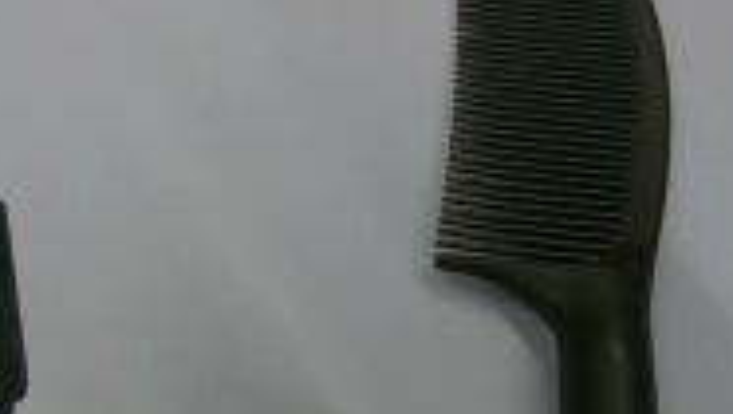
Pixel (664, 404) lies at roughly 17.7 cm from the camera.
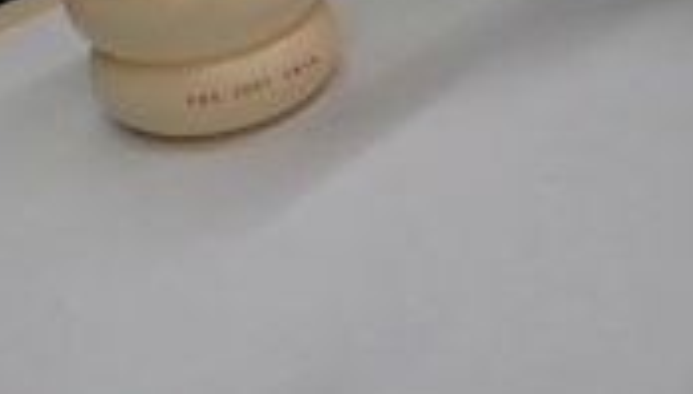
Pixel (436, 9) lies at roughly 39.8 cm from the camera.
